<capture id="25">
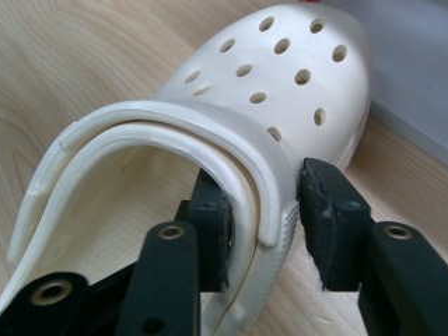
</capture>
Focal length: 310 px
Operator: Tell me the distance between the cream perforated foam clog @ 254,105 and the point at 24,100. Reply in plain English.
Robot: The 3D distance between the cream perforated foam clog @ 254,105 and the point at 24,100 comes to 21.9 centimeters.
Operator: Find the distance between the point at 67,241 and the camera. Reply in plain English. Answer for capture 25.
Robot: The point at 67,241 sits 13.0 centimeters from the camera.
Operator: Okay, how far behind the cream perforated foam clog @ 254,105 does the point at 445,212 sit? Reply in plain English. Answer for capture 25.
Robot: The point at 445,212 is more remote from the camera than the cream perforated foam clog @ 254,105 by 5.4 centimeters.
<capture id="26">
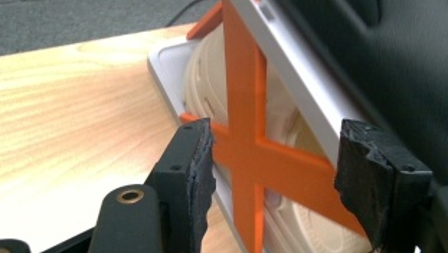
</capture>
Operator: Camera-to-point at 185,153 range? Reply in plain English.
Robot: The range from the camera to the point at 185,153 is 8.5 centimeters.
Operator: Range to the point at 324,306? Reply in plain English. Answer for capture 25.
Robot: The camera depth at the point at 324,306 is 14.5 centimeters.
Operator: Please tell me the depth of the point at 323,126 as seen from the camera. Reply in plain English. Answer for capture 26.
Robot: The range from the camera to the point at 323,126 is 13.1 centimeters.
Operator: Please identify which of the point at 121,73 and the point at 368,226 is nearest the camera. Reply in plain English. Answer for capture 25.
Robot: Depth-wise, of the point at 121,73 and the point at 368,226, the nearer is the point at 368,226.
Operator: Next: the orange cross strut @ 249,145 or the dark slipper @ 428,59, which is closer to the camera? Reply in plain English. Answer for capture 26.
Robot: Out of the orange cross strut @ 249,145 and the dark slipper @ 428,59, closest to the camera is the dark slipper.
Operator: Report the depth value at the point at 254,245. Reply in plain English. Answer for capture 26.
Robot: The distance from the camera to the point at 254,245 is 23.7 centimeters.
